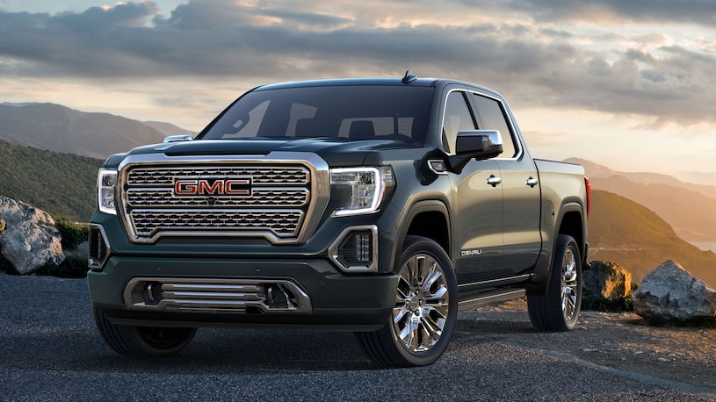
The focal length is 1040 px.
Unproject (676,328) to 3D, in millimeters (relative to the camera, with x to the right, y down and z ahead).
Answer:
(3970, 1596, 13006)

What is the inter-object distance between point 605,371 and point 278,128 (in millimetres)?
3230

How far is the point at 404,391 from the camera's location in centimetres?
636

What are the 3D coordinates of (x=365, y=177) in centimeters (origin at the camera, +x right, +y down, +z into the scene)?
(5, -15, 684)

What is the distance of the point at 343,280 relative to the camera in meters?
6.80

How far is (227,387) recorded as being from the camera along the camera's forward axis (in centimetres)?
638

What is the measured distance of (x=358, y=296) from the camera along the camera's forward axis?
6.84 m

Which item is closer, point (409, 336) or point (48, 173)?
point (409, 336)

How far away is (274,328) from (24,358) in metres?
2.63

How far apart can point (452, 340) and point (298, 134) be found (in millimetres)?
2625

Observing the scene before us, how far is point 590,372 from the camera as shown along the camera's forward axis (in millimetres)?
7672

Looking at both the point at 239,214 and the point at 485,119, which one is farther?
the point at 485,119

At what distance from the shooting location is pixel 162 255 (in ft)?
23.2

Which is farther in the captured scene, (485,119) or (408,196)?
(485,119)

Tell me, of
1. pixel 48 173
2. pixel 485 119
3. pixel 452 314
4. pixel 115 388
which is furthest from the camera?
pixel 48 173

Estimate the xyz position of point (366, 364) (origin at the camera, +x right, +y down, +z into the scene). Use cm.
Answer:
(7, 122, 772)

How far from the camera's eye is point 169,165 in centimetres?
709

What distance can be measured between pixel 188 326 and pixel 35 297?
21.6ft

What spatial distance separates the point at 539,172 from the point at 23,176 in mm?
70565

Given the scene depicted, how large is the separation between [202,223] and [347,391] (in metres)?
1.57

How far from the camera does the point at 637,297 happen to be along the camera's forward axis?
527 inches

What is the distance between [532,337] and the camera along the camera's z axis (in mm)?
10547

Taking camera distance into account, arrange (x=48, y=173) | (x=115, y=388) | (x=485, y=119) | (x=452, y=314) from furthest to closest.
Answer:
(x=48, y=173) → (x=485, y=119) → (x=452, y=314) → (x=115, y=388)
